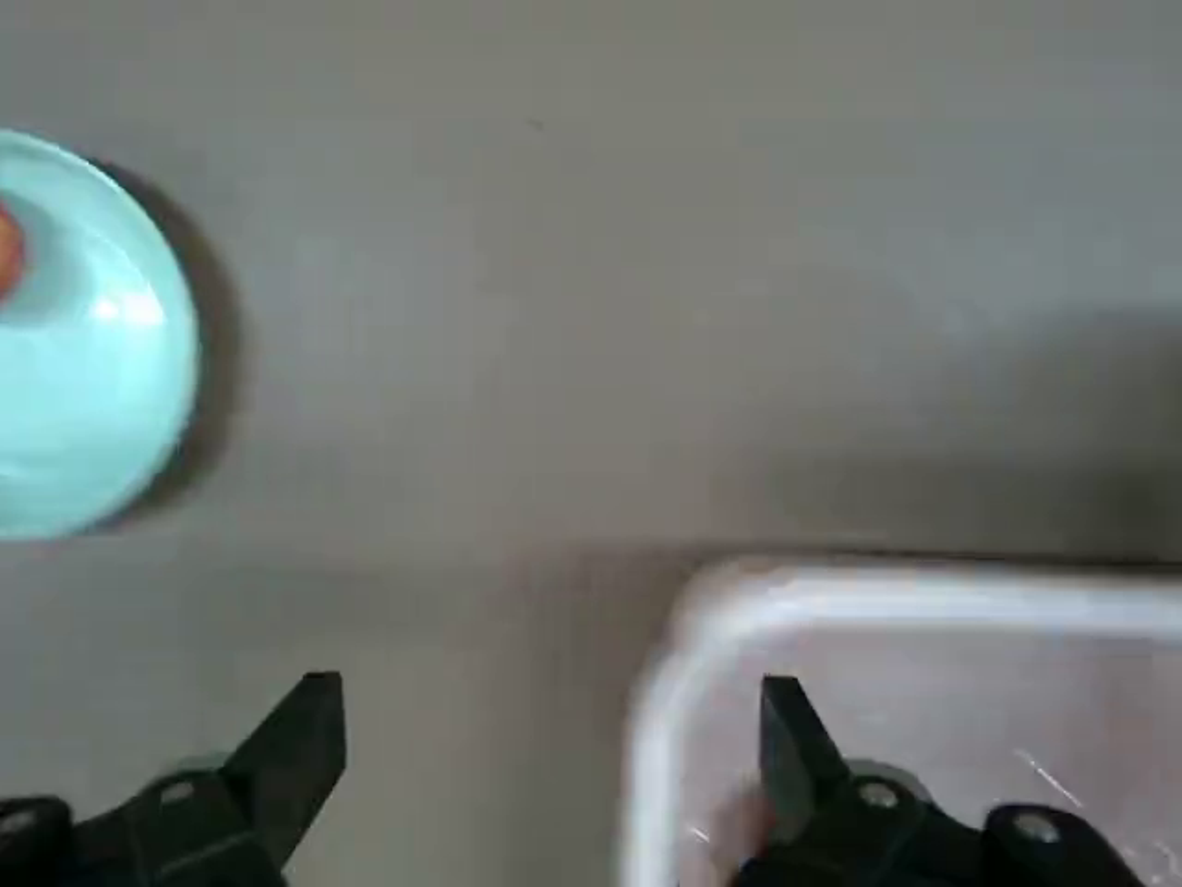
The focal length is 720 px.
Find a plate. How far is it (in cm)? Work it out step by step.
Pixel: (96, 318)
Edges: (99, 170), (99, 520)
Apparent size = 520 − 170 = 350 px
Actual size ≈ 17.5 cm
Depth = focal length × actual size / apparent size = 720 × 17.5 / 350 = 36.0 cm
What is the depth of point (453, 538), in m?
0.38
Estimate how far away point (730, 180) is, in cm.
35.9
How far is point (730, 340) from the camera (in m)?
0.37
